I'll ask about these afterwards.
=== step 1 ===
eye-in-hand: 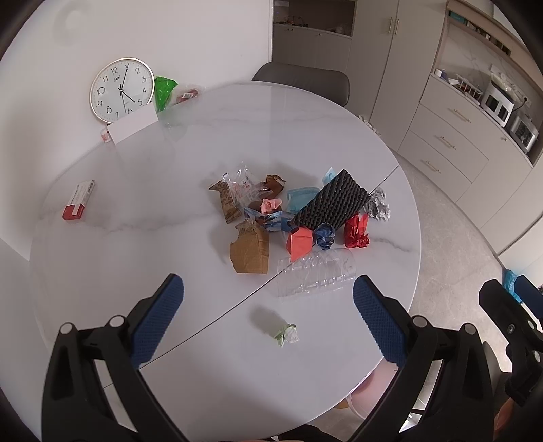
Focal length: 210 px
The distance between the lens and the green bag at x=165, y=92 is 618 mm.
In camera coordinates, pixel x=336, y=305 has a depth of 317 mm.
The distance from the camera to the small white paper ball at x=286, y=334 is 262 mm.
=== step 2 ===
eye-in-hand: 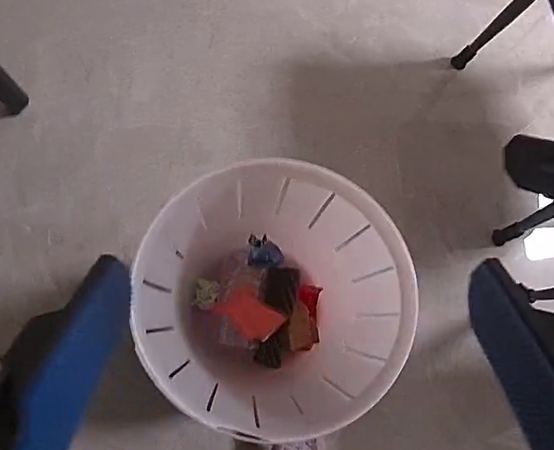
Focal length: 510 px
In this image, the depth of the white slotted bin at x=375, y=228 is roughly 469 mm.
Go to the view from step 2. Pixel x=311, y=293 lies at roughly 649 mm from the camera.
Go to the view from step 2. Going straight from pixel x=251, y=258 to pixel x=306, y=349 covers 136 mm.
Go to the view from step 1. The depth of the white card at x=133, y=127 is 582 mm.
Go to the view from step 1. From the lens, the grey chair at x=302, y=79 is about 806 mm away.
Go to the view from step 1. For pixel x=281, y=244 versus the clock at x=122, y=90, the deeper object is the clock at x=122, y=90.
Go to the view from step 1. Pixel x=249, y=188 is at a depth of 410 mm.
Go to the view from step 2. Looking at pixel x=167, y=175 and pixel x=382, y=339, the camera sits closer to pixel x=382, y=339.
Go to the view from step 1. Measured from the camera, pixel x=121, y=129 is 553 mm away.
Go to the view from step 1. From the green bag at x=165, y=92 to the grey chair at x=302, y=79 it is 613 mm.
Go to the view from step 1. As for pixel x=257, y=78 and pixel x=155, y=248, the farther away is pixel x=257, y=78.
